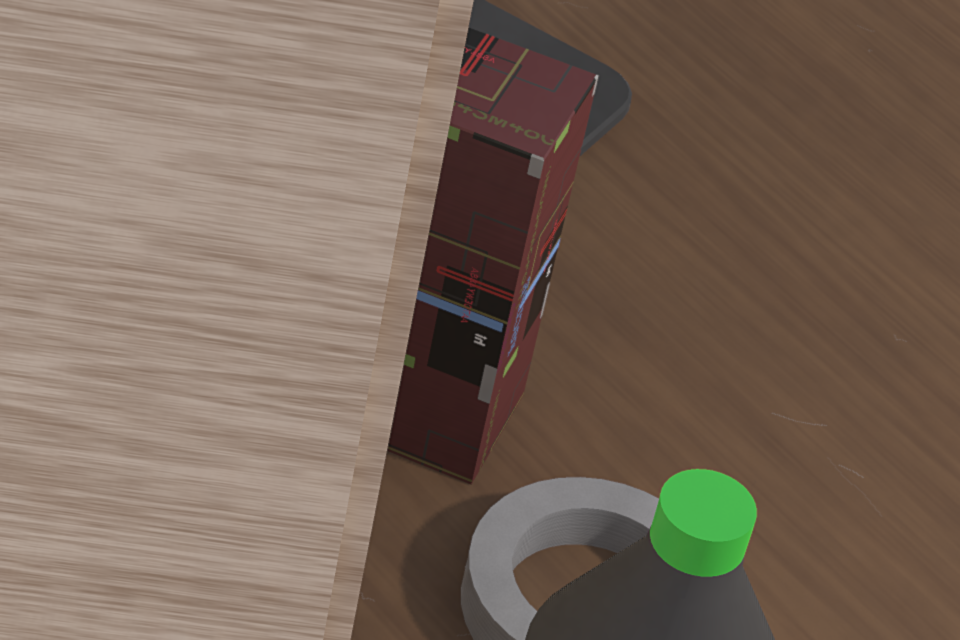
For this image, determine the depth of the spot at pixel [175, 331]. I need it in meters.

0.72

For this image, determine the depth of the box at [489, 251]. I need it in meters.

1.19

For this image, determine the depth of the spot at pixel [526, 34]. I need it in meters.

1.52

For this image, determine the depth of the spot at pixel [496, 9]. I need it in meters.

1.54

For this image, determine the depth of the spot at pixel [454, 445]. I need it in meters.

1.27

For this image, determine the depth of the spot at pixel [759, 37]. I need it in meters.

1.57

Find the distance between the spot at pixel [531, 349] and the camera. I need it in meters.

1.30

Has the spot at pixel [444, 459] got more than 0.77 m of space between it and the camera? Answer yes or no.

yes

